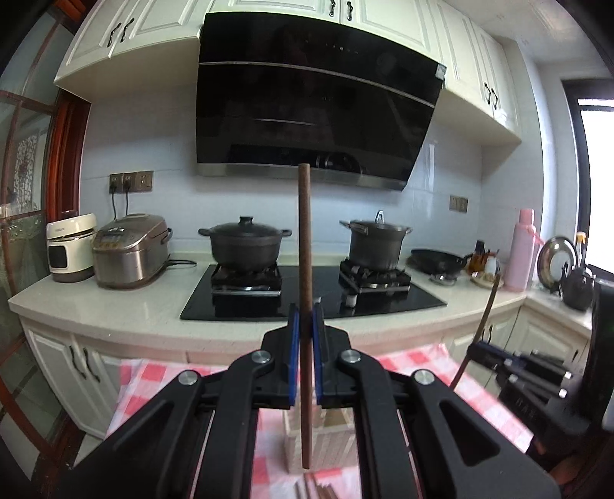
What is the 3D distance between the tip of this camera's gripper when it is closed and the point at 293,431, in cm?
18.2

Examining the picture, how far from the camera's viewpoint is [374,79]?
64.7cm

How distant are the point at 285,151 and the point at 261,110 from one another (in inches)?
7.33

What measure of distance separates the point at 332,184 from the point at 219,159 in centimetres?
50.3

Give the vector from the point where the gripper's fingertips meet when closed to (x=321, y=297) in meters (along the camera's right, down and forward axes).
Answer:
(0.046, 0.098, 0.571)

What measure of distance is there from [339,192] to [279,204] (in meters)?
0.28

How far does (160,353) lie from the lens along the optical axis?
44.8 cm

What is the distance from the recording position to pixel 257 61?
1.846 feet

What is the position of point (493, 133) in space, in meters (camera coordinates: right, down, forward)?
(1.050, -0.670, 0.884)

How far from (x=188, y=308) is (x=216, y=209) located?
1.735ft

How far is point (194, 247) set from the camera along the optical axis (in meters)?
0.97

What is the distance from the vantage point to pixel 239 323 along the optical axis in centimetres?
52.7

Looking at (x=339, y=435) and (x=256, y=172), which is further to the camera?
(x=256, y=172)

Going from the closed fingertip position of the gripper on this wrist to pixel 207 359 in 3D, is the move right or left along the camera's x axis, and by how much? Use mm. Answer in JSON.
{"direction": "left", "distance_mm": 228}

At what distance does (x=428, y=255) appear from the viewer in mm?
1061

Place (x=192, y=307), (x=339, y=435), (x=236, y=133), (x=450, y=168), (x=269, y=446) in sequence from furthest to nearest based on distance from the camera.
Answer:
1. (x=450, y=168)
2. (x=236, y=133)
3. (x=192, y=307)
4. (x=269, y=446)
5. (x=339, y=435)

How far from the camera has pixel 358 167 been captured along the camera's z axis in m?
0.91

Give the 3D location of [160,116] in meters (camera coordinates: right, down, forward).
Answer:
(-0.653, -0.613, 0.784)

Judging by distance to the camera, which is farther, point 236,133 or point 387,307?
point 236,133

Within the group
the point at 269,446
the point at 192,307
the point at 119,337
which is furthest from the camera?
the point at 192,307

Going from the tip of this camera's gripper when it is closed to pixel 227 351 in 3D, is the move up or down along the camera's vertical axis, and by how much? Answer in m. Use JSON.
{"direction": "down", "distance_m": 0.176}

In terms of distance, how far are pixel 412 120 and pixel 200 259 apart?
106.0 cm

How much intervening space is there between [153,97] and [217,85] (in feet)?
1.54

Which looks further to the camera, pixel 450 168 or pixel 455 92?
pixel 450 168

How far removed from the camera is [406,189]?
1119 millimetres

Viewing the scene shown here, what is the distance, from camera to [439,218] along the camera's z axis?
1.20 meters

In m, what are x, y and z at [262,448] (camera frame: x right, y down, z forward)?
(-0.072, 0.325, 0.288)
